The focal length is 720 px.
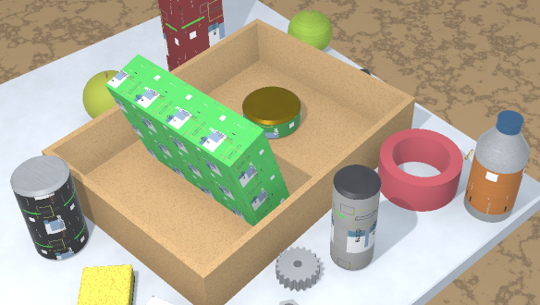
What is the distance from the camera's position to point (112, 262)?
2.919 feet

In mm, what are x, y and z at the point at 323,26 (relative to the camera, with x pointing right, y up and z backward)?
(85, 202, -1145)

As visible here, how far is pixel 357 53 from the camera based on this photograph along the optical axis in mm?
2200

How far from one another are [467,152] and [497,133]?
0.166m

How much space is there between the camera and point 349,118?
3.494 feet

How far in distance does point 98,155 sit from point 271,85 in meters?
0.292

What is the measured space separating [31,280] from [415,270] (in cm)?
46.0

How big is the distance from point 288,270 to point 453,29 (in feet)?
5.338

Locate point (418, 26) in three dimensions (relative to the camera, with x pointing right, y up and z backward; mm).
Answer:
(477, 406, -2296)

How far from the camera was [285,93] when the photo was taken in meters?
1.056

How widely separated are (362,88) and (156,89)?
317 millimetres

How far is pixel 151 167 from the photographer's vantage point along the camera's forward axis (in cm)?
100.2

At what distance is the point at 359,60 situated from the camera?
2.173 metres

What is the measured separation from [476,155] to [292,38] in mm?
356

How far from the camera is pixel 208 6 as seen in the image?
3.596 feet

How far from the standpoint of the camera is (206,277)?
0.781 m

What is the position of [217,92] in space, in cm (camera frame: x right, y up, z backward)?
(-8.1, 9.2, -111.6)

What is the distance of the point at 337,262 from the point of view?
0.868 metres
